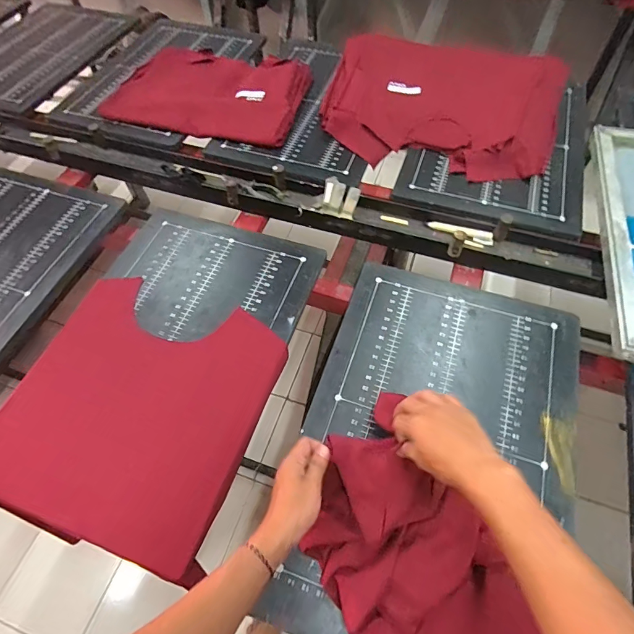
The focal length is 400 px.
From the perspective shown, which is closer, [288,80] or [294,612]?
[294,612]

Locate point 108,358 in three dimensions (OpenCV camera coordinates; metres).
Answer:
(-0.398, 0.079, 0.770)

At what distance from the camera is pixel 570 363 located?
2.245ft

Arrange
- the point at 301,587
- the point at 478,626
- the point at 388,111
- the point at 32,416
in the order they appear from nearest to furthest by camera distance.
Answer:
the point at 478,626 → the point at 301,587 → the point at 32,416 → the point at 388,111

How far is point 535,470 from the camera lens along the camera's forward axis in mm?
597

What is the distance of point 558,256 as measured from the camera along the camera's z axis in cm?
81.9

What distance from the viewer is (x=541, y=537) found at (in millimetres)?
348

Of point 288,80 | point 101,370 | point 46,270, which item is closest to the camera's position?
point 101,370

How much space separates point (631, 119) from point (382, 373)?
1085 millimetres

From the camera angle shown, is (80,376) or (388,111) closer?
(80,376)

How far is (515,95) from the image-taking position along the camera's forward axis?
3.343 feet

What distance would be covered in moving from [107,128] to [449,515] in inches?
45.26

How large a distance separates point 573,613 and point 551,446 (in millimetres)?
340

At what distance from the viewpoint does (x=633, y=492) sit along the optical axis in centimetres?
58.0

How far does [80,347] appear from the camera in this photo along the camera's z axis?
75.7cm

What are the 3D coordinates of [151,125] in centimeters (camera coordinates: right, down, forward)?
(-43.4, -50.4, 105.9)

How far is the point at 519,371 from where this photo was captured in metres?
0.675

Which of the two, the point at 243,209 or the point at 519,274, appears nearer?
the point at 519,274

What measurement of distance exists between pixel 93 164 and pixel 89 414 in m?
0.627

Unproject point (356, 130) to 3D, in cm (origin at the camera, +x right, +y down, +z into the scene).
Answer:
(10.0, -46.7, 101.1)

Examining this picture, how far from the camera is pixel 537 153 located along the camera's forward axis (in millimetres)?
916

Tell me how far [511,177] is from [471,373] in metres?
0.516

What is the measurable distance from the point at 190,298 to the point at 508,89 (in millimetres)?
954
